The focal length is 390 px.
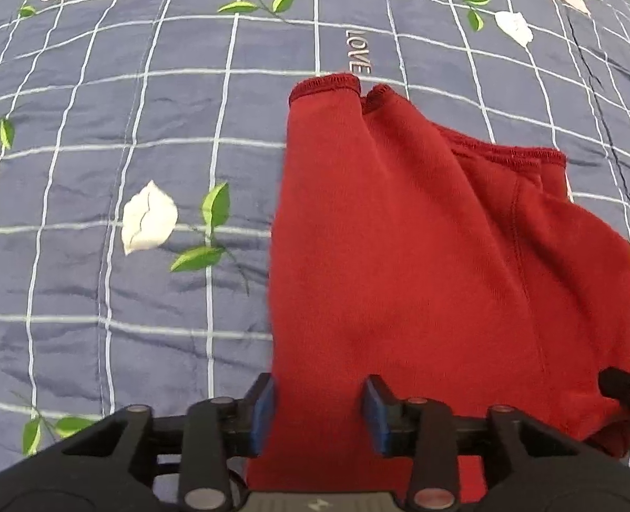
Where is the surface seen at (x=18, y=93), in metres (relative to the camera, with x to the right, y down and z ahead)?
(-0.286, -0.165, 0.273)

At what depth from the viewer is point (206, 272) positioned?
24.1cm

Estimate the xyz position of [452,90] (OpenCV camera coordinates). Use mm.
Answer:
(114, -141, 293)

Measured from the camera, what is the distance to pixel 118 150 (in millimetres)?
263

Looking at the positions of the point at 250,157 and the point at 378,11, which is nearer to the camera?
the point at 250,157

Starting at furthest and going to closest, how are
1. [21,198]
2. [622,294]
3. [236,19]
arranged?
[236,19], [21,198], [622,294]

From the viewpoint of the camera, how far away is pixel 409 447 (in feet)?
0.312

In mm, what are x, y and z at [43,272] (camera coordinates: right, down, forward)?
(-199, 8, 236)

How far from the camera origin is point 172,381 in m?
0.226

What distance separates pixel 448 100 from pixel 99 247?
28.8cm

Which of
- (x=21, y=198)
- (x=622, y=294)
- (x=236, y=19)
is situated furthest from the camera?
(x=236, y=19)

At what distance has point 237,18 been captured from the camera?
29.9 centimetres

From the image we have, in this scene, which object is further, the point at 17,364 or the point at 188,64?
the point at 188,64

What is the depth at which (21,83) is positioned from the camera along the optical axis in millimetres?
276

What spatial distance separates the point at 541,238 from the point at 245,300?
0.193m

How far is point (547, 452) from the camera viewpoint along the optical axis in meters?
0.071

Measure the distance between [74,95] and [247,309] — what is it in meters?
0.247

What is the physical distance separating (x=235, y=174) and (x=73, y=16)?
29.0cm

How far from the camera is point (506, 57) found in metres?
0.308

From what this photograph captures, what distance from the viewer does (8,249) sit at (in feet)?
0.784

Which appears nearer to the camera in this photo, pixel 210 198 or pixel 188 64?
pixel 210 198

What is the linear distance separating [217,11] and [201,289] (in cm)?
25.5

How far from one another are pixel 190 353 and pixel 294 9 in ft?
0.991
